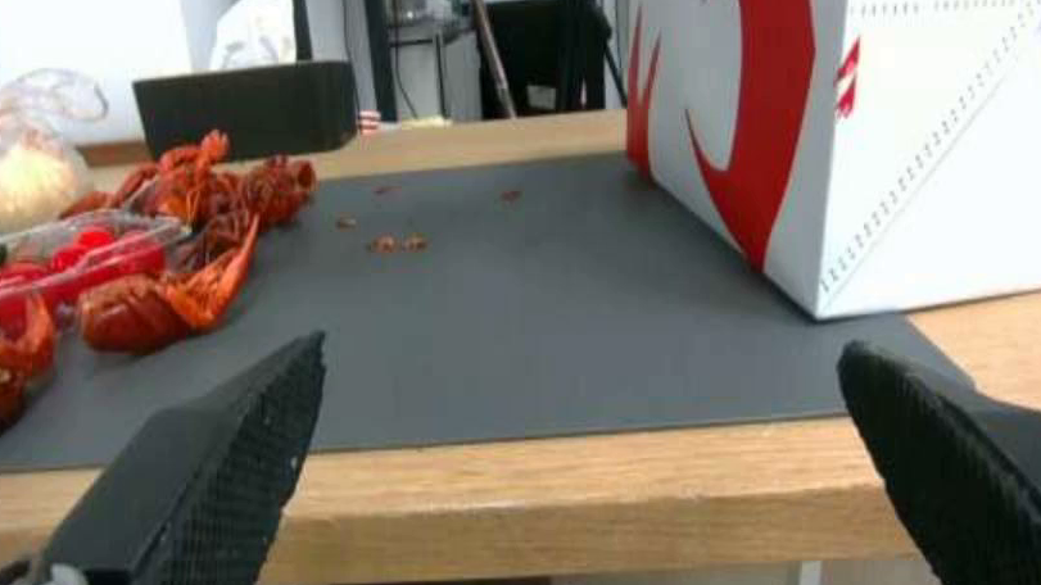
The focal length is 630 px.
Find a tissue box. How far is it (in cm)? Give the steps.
Pixel: (295, 108)
Edges: (142, 124), (354, 102)
Size in the image = sqrt((354 - 142)^2 + (124 - 102)^2) = 213 px
True size ≈ 24.5 cm
Depth = focal length * true size / size in the image = 630 * 24.5 / 213 = 72.5 cm
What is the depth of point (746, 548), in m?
0.199
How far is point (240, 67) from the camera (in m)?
0.720
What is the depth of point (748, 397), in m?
0.236
